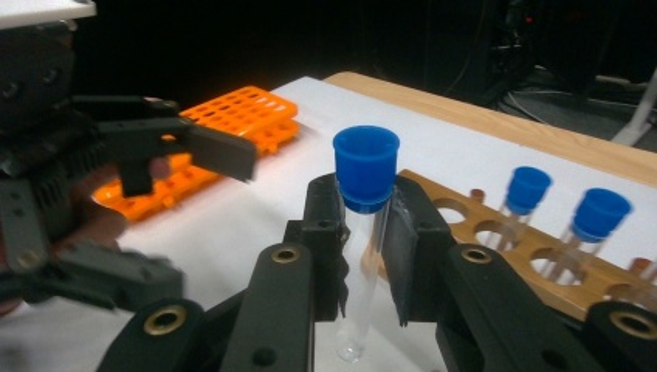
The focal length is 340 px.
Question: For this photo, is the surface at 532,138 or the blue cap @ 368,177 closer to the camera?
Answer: Closer: the blue cap @ 368,177

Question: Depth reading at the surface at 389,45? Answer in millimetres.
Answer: About 1602 millimetres from the camera.

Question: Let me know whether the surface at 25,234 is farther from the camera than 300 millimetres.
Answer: No

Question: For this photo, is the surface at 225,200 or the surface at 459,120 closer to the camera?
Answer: It's the surface at 225,200.

